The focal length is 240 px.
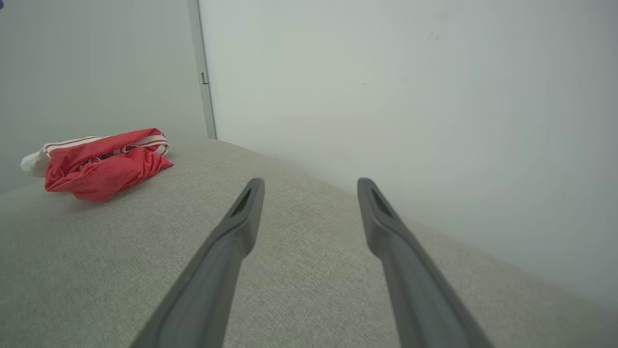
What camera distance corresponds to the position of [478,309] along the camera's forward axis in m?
0.22

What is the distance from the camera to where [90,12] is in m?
0.51

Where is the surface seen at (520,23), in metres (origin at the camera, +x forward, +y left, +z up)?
(0.309, -0.294, 0.204)

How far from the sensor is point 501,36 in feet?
1.07

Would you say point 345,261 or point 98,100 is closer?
point 345,261

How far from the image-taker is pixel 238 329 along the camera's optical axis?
0.19 m

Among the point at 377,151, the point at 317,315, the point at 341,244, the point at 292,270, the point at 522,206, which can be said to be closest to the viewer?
the point at 317,315

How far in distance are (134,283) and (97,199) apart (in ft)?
0.53

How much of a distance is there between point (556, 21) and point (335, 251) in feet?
1.35

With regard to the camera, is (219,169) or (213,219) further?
(219,169)

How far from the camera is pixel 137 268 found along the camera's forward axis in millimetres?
229

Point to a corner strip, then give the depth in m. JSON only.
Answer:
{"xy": [203, 72], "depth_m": 0.758}

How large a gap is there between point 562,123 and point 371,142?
0.29 metres

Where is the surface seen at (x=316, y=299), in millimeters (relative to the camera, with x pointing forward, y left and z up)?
(215, -7, -117)

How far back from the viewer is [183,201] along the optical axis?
330 millimetres

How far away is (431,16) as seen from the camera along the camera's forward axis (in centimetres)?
37.0

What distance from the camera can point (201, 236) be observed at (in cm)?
27.3

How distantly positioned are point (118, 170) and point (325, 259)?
30.1 centimetres

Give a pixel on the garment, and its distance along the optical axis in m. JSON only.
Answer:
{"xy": [101, 165], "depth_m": 0.304}
